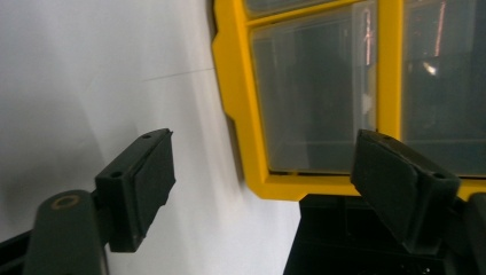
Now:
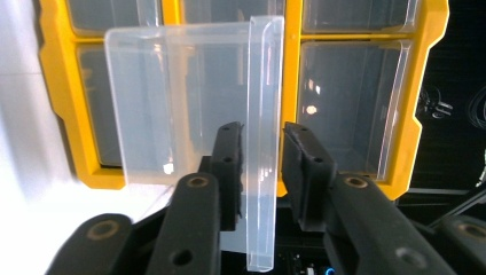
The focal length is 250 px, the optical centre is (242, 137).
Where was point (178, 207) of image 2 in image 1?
on the gripper
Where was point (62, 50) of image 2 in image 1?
[237, 37]
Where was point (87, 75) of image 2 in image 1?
[260, 64]
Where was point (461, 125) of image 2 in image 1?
out of view
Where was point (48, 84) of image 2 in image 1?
[219, 80]
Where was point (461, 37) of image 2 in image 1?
out of view
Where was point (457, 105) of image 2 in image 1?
out of view
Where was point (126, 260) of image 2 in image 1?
on the gripper
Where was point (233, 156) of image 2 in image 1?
on the gripper
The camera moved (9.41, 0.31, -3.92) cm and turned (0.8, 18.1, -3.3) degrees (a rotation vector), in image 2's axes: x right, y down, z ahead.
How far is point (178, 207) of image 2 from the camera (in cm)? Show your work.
Match in image 1: it moves with the camera, so can't triangulate
Estimated depth ≈ 6.1 cm
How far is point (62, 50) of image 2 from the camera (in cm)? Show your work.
Match in image 1: (237, 37)
Lens distortion: small
Without the rotation = (237, 37) rotated by (-0.8, -18.1, 3.3) degrees = (161, 33)
Shift in x = 161 − 62 = 99 px
Pixels from centre = 161 − 242 = -81 px
Depth = (focal length × move right − pixels from centre × move ahead) ÷ shift = (250 × 9.41 − (-81) × (-3.92)) ÷ 99 = (2352.5 − 317.52) ÷ 99 = 2034.98 ÷ 99 = 20.6 cm
